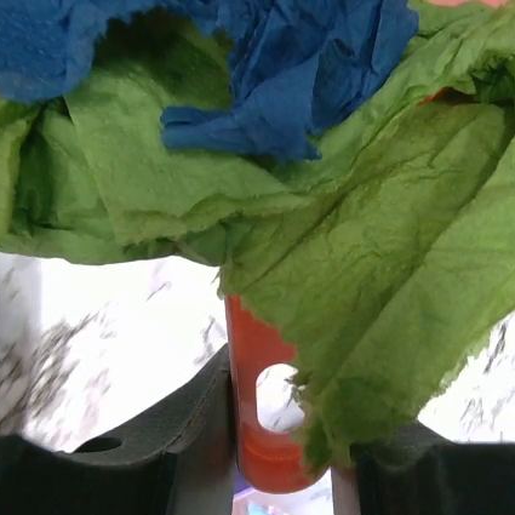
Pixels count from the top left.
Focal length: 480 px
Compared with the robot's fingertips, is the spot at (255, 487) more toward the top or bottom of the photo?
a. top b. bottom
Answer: b. bottom
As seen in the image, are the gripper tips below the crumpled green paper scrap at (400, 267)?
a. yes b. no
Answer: a. yes
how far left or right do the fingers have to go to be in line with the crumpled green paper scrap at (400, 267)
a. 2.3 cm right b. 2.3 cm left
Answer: a. 2.3 cm right
